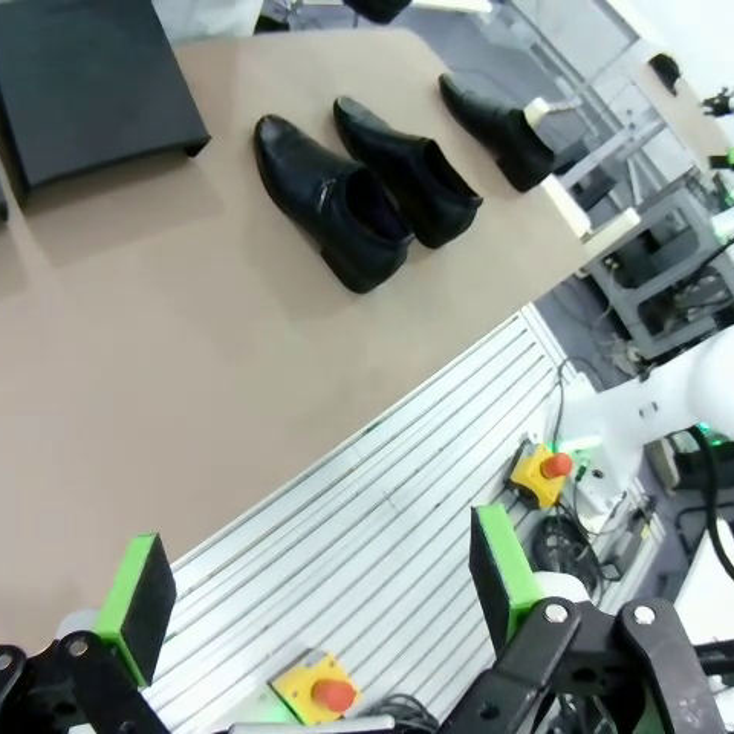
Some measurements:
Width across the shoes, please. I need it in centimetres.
around 10.6 cm

